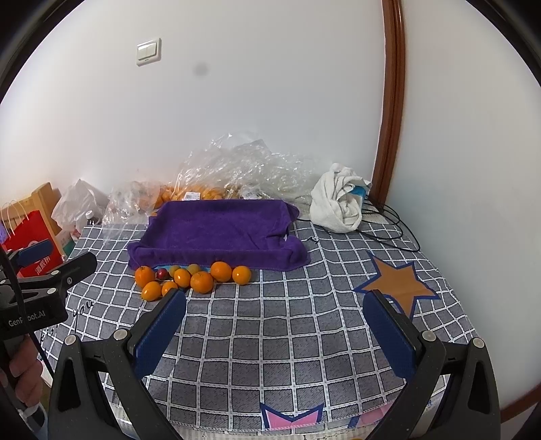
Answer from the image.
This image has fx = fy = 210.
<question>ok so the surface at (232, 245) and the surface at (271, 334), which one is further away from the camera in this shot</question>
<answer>the surface at (232, 245)</answer>
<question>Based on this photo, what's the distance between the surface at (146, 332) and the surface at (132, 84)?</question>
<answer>75.6 cm</answer>
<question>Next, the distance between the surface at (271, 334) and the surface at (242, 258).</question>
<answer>15.6 cm</answer>
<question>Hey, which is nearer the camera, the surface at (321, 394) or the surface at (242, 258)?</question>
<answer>the surface at (321, 394)</answer>
